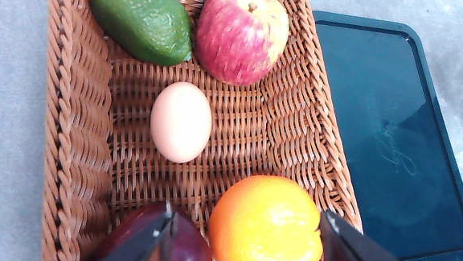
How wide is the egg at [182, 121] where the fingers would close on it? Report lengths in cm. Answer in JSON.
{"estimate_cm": 4.3}
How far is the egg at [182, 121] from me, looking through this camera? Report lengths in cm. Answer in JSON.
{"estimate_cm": 25.0}
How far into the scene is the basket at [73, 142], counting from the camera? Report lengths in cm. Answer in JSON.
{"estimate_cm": 21.2}
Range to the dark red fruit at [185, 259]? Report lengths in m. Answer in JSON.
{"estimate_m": 0.203}
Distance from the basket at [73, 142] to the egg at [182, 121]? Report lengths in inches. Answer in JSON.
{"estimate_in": 2.7}
